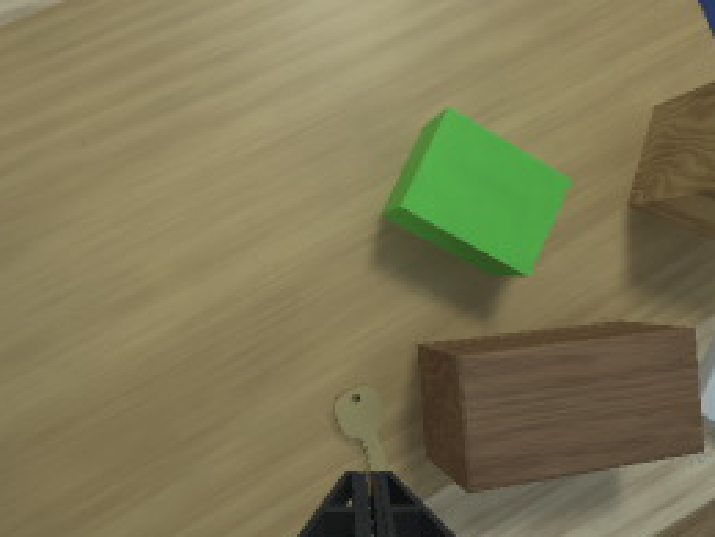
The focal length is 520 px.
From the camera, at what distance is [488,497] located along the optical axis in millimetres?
236

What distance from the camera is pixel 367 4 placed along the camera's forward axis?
0.226 metres

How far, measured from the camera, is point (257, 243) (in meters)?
0.211

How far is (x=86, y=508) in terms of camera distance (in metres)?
0.190

